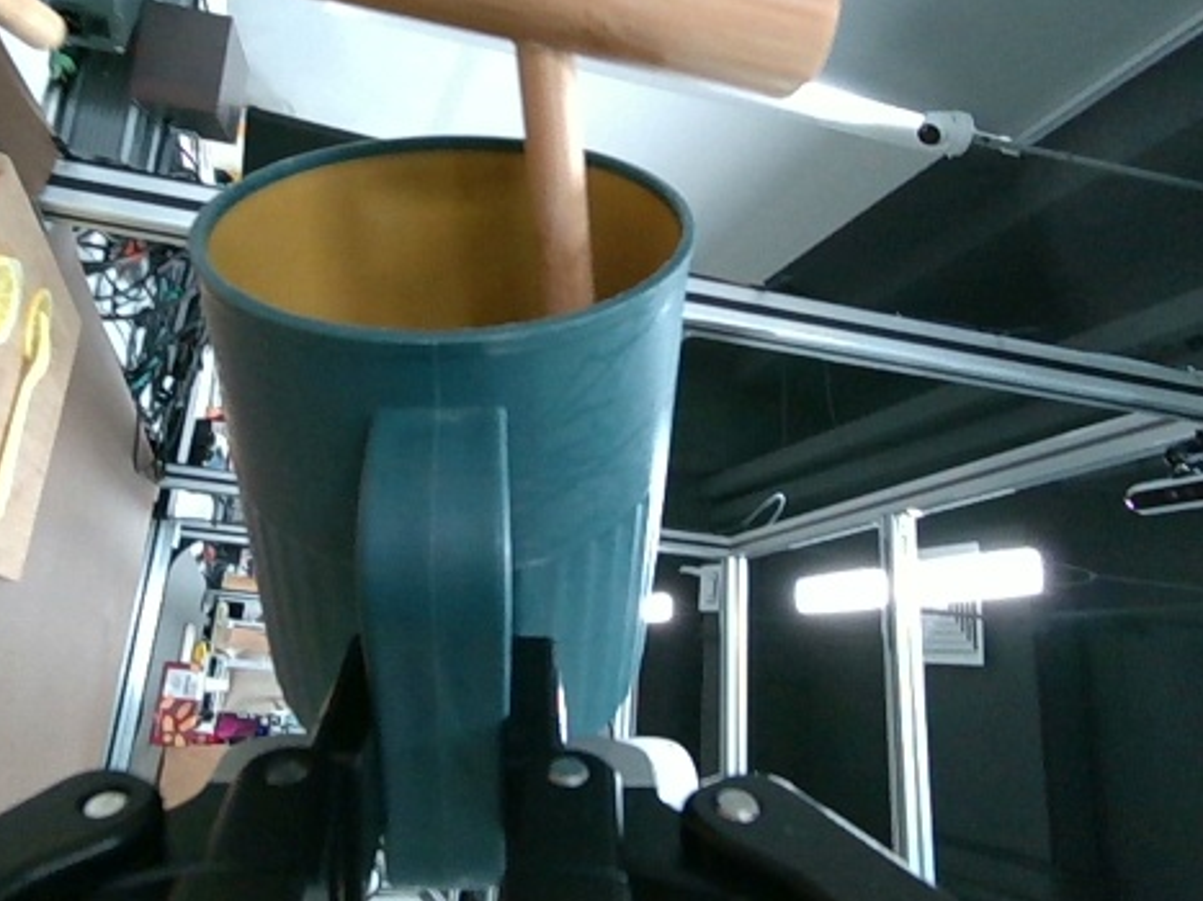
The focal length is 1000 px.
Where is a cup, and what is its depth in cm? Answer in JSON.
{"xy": [449, 446], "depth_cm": 13.2}
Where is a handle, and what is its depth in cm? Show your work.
Location: (434, 510)
Edge pixels: (364, 647), (508, 647)
Size in the image = 508 - 364 = 144 px
Real size ≈ 1.8 cm
Depth = focal length · real size / size in the image = 1000 · 1.8 / 144 = 12.5 cm
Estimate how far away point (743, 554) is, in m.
2.08
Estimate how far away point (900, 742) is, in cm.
142.7
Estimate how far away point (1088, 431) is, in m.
1.19
